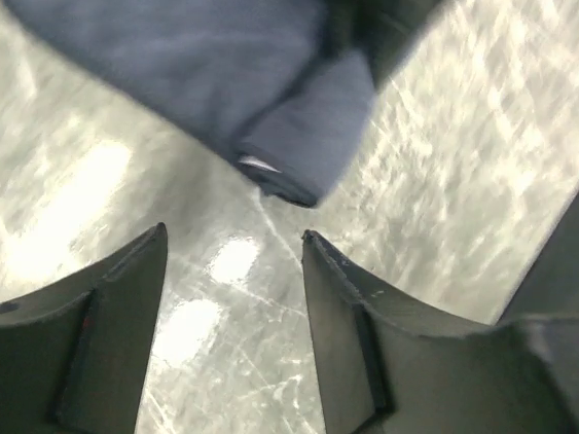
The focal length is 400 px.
The dark navy-blue towel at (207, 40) — how far ahead of the fingertips along the approach axis, in centimetres? Reply in plain English.
15.6 cm along the approach axis.
The dark navy-blue towel is on the left or the right of the end effector? Reply in plain English.
Looks like left.
